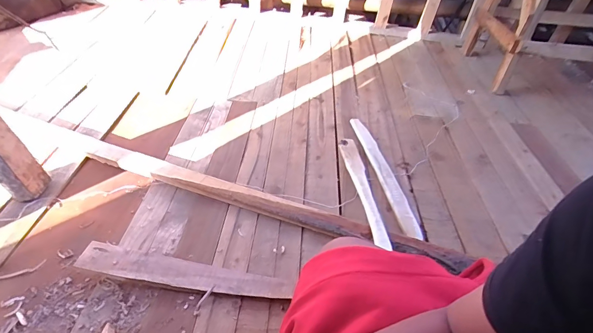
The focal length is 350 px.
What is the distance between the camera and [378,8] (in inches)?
72.66

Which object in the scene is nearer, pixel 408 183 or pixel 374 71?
pixel 408 183

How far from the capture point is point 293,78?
134.2cm

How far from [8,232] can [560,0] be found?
6.615ft

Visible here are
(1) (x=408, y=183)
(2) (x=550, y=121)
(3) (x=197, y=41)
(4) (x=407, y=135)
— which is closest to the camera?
(1) (x=408, y=183)

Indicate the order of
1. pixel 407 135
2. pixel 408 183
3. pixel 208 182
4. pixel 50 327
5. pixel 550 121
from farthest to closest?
pixel 550 121 > pixel 407 135 > pixel 408 183 > pixel 208 182 > pixel 50 327

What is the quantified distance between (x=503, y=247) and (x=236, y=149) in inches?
27.28

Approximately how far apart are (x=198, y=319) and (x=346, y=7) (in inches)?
65.20

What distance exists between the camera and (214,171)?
3.063ft

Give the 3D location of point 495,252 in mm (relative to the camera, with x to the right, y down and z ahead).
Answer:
(430, 185, 760)

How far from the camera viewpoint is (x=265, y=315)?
2.049ft

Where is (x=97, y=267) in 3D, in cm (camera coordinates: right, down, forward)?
(-36.4, 18.5, 64.4)

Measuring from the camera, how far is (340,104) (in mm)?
1223

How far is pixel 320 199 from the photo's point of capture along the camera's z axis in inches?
33.52

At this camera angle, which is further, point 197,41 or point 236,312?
point 197,41

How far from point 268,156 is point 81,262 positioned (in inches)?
19.43

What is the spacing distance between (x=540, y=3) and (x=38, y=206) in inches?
62.36

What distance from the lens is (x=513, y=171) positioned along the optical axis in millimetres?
1009

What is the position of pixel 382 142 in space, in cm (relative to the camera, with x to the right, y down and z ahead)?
(25.9, -7.1, 105.5)

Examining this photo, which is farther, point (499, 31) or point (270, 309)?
point (499, 31)

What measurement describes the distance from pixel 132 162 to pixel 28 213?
237 mm

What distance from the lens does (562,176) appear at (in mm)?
1002

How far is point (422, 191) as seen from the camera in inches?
35.88
